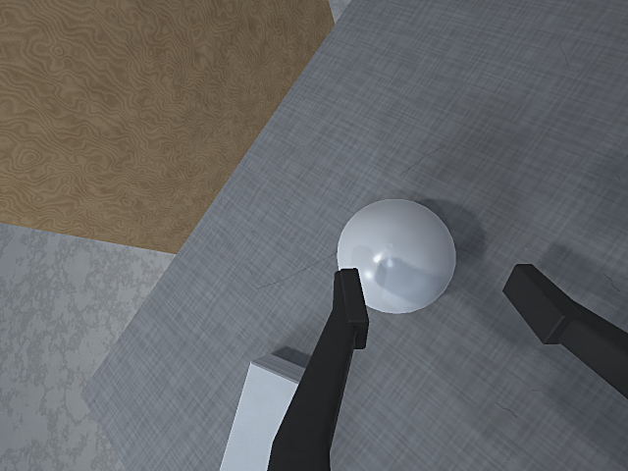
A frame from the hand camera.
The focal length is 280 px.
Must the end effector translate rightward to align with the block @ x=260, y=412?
No

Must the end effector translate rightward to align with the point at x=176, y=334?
No

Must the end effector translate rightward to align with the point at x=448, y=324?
Yes

